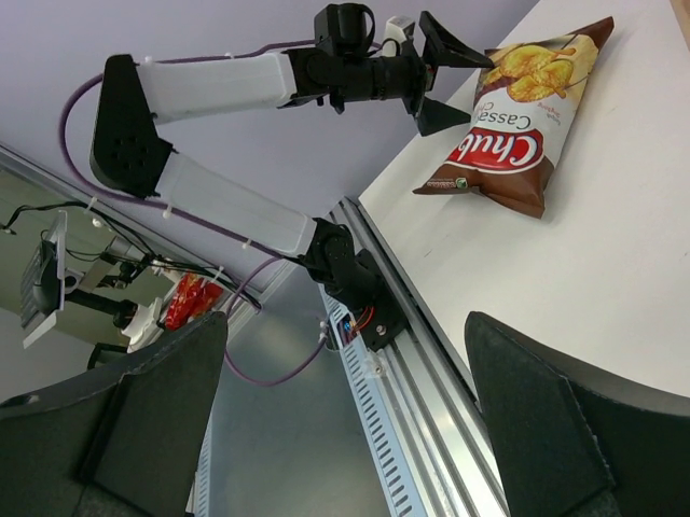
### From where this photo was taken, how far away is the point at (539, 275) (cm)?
44.6

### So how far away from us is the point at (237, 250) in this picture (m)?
0.881

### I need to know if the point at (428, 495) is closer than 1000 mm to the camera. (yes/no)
Yes.

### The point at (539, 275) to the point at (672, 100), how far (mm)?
227

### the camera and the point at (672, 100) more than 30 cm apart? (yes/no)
Yes.

